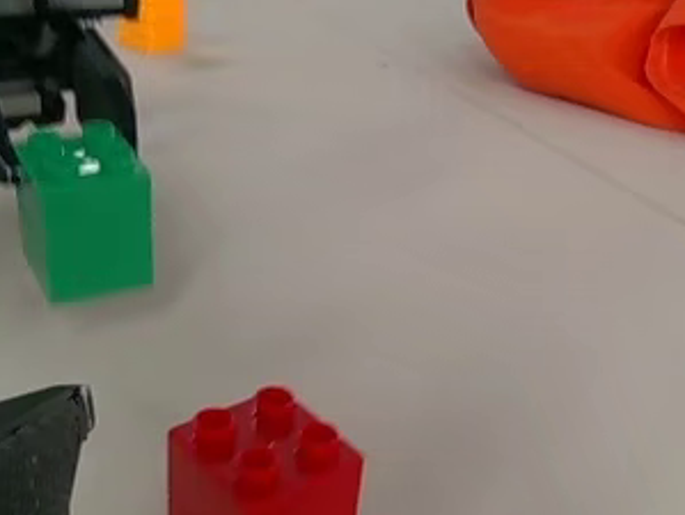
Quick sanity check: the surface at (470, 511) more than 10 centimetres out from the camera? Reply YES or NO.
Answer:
YES
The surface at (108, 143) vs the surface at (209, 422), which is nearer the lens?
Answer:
the surface at (209, 422)
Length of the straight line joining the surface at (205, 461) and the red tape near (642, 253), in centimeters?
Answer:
red tape not found
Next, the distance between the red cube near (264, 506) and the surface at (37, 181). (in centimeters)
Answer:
about 14.7 centimetres
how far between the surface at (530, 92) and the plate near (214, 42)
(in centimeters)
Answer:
not in the image
